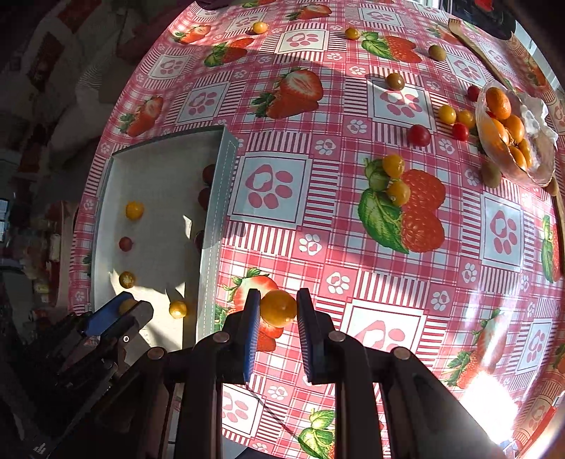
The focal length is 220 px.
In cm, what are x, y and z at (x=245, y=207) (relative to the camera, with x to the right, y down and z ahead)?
(-3.1, -3.3, 20.8)

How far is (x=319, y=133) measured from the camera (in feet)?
0.641

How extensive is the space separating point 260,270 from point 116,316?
140 mm

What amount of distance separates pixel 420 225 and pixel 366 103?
13.8 centimetres

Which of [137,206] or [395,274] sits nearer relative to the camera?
[395,274]

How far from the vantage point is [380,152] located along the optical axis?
0.580 ft

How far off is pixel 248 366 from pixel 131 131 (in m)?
0.389

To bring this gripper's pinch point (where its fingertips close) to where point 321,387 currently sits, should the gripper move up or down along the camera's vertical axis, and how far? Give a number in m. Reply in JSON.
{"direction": "down", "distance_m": 0.102}

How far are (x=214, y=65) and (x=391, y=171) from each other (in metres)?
0.315

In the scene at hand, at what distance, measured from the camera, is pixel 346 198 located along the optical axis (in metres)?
0.183

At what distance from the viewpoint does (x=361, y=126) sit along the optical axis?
0.184m

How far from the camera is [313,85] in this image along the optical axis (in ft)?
0.665

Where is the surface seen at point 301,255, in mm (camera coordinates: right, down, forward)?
(21, 12, 189)

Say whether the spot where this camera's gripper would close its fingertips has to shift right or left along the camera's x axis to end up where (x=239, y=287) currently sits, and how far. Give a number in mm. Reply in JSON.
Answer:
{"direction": "left", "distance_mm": 37}

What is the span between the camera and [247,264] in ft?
0.664

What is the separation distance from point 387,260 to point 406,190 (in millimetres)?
61

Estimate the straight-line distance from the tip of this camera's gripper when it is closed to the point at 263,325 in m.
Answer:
0.077

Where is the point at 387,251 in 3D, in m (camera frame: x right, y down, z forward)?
(0.093, 0.009, 0.168)

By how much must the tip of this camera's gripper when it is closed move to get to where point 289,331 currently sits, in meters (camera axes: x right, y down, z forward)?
(0.010, 0.046, 0.056)

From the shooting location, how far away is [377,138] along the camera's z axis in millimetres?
178

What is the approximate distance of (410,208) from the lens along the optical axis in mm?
165

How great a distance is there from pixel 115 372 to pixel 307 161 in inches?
9.09

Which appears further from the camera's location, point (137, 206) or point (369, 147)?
point (137, 206)

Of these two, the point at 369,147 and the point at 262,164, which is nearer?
the point at 369,147

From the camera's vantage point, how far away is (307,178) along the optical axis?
0.639 ft
